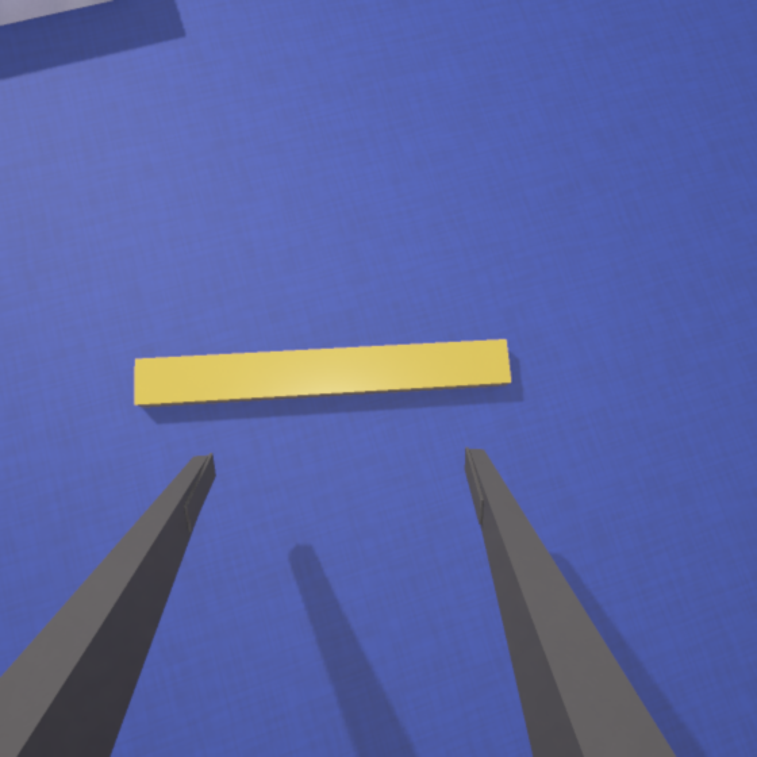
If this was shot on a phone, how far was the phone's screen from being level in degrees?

12 deg

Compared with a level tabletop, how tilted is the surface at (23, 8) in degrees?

90 deg

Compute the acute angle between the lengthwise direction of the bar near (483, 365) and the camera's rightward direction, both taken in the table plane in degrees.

4 deg

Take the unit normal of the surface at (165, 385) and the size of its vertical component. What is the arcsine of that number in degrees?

90 deg

